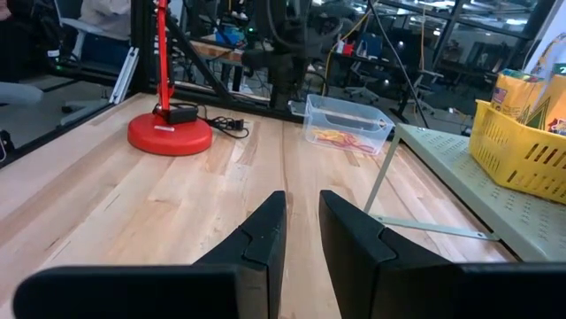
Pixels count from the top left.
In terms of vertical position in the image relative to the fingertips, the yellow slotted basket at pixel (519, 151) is further up.
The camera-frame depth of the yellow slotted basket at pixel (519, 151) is 9.6 inches.
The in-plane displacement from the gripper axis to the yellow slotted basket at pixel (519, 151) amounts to 7.5 inches right and 1.0 inches down.
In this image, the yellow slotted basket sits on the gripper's right.
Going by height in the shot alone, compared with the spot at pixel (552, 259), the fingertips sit higher.
